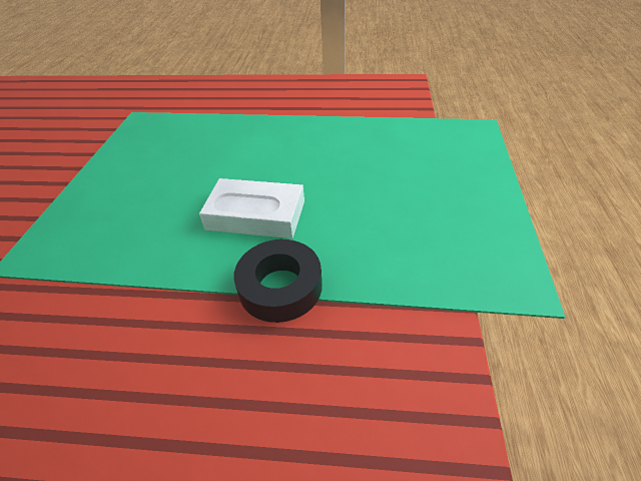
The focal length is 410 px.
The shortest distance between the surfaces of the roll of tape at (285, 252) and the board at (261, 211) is 19 millimetres.
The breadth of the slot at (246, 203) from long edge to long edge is 24 millimetres.
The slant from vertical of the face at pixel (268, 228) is 0°.
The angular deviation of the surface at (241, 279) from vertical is 90°.
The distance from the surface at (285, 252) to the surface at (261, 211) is 55 millimetres.
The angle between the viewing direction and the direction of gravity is 44°.
